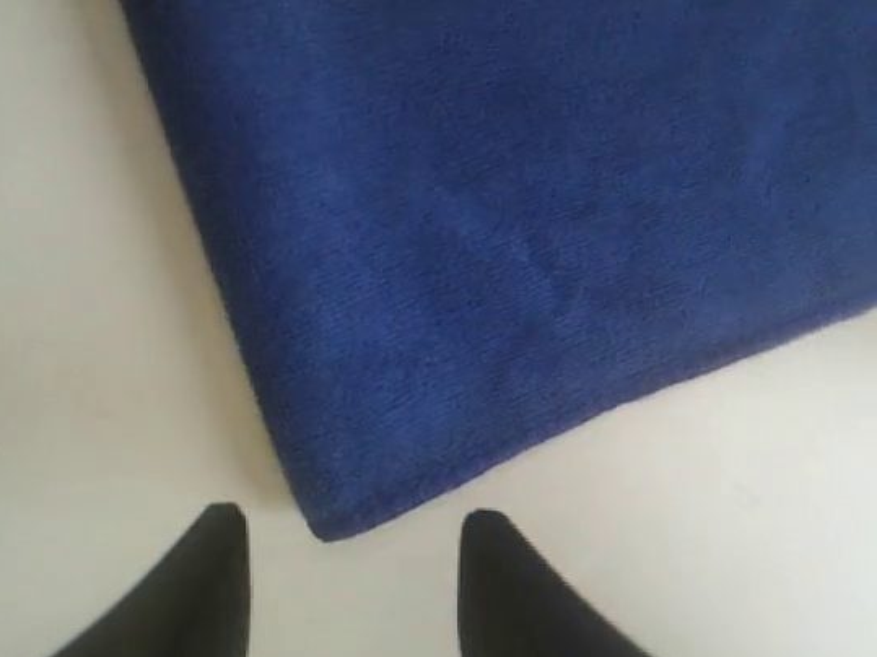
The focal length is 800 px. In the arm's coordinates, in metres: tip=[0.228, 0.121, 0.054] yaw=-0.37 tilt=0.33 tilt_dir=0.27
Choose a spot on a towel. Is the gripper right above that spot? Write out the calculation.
Towel: at (519, 243)
Spot straight below the gripper: (299, 492)
Gap right in the image ≈ 0.047 m
Gap up in the image ≈ 0.047 m
Image right, in the arm's axes = (cos(yaw), sin(yaw)) = (cos(-0.37), sin(-0.37)) = (0.932, -0.362)
Image up, in the arm's axes = (-sin(yaw), cos(yaw)) = (0.362, 0.932)
Move = gap right × image right + gap up × image up = 0.047 × (0.932, -0.362) + 0.047 × (0.362, 0.932) = (0.061, 0.027) m
Goal = tip + move = (0.228, 0.121) + (0.061, 0.027) = (0.289, 0.148) m
Distance to move = √(0.061² + 0.027²) = 0.067 m
Lined up (within 0.02 m)? 0.067 ≥ 0.02, so no
